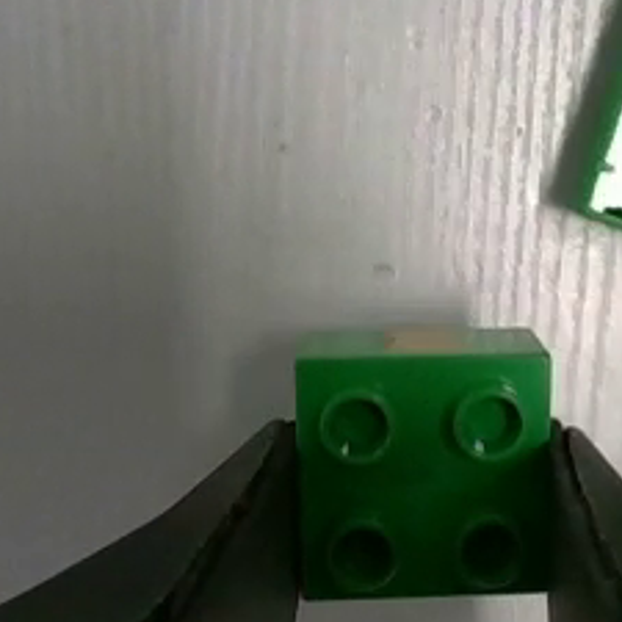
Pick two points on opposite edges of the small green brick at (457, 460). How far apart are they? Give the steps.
True size ≈ 3.1 cm
Endpoints: (297, 460), (548, 460)
Apparent size = 548 − 297 = 251 px
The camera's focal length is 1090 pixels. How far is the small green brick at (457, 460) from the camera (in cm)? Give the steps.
Distance from the camera = focal length × true size / apparent size = 1090 × 3.1 / 251 = 13.5 cm
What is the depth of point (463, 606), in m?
0.180
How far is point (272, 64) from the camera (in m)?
0.163
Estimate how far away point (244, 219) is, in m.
0.166
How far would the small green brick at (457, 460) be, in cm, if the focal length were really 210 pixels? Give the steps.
Distance from the camera = focal length × true size / apparent size = 210 × 3.1 / 251 = 2.6 cm
